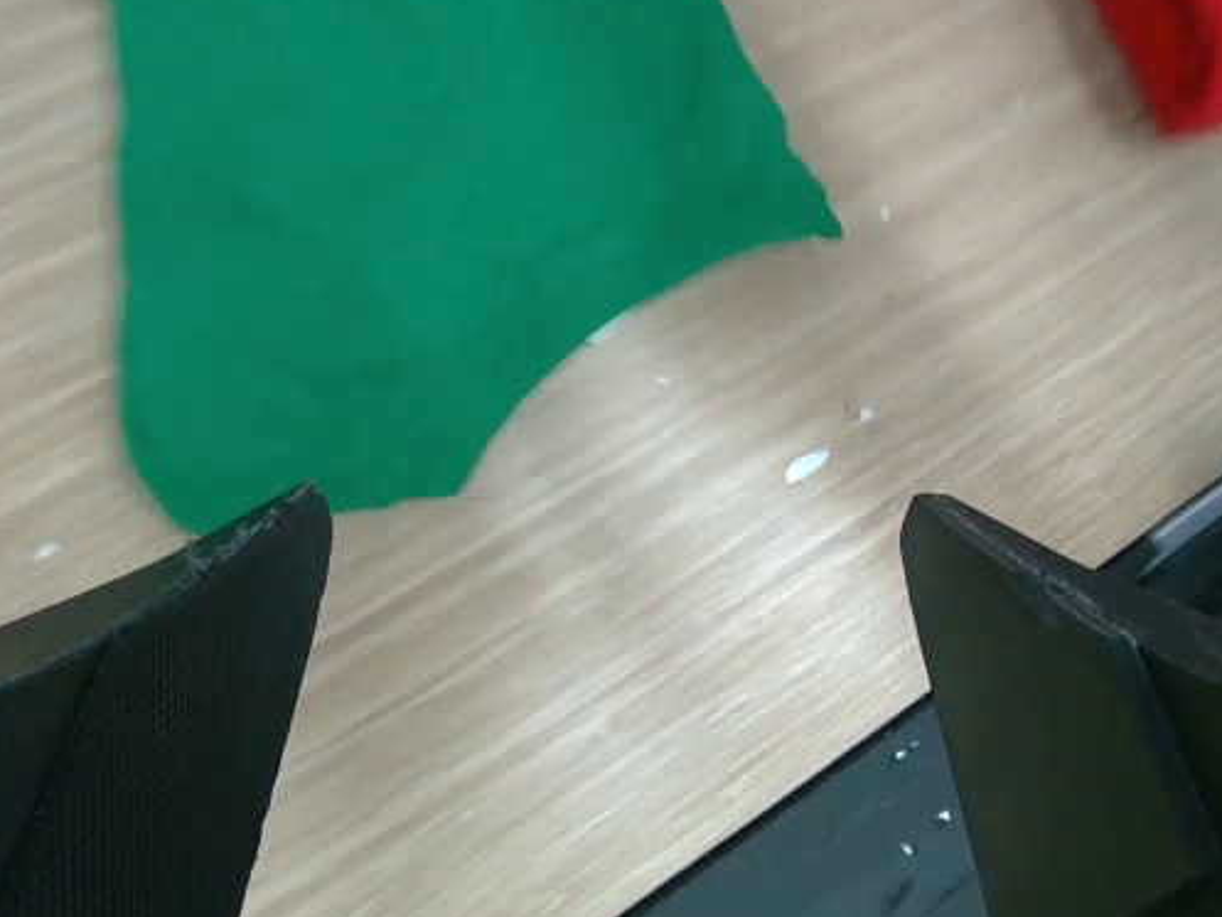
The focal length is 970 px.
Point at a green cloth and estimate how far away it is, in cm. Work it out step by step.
Position in the image: (451, 114)
Edge pixels: (119, 178), (748, 65)
Apparent size = sqrt((748 - 119)^2 + (178 - 65)^2) = 639 px
Real size ≈ 22.8 cm
Depth = focal length * real size / apparent size = 970 * 22.8 / 639 = 34.6 cm
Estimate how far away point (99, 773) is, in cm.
8.5
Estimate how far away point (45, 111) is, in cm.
31.7
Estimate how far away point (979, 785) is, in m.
0.12
